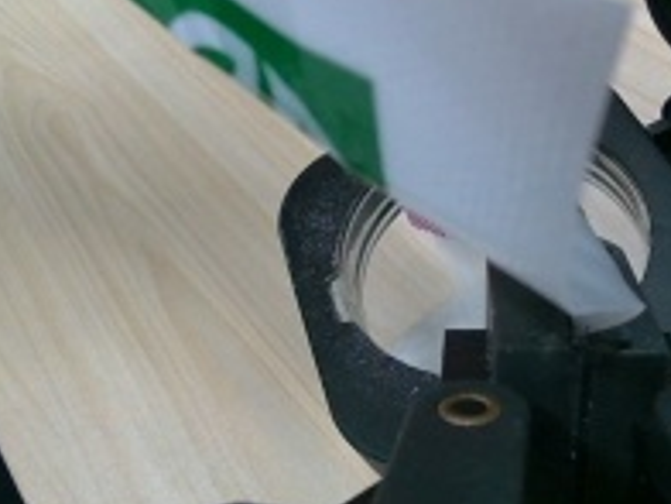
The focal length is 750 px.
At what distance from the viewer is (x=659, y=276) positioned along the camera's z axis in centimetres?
11.1

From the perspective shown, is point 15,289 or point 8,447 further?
point 15,289

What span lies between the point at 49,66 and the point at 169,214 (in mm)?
125

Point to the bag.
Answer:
(446, 73)

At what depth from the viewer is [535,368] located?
0.254ft

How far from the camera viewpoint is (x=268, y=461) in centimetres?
21.6

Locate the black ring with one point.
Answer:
(350,348)

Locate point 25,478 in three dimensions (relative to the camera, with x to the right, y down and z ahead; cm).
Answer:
(-8.8, 6.6, 24.1)

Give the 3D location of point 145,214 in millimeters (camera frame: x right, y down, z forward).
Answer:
(-66, -14, 289)

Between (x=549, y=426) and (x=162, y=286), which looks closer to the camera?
(x=549, y=426)

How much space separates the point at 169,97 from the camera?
0.325 m

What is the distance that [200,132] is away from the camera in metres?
0.307

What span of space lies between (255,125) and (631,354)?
9.49 inches

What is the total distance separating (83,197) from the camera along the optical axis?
30.5 cm

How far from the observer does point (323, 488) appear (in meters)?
0.205

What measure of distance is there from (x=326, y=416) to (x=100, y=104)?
18.7cm

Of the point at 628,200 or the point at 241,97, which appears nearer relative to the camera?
the point at 628,200

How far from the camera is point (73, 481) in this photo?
23.3 cm

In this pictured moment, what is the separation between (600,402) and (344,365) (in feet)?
0.171
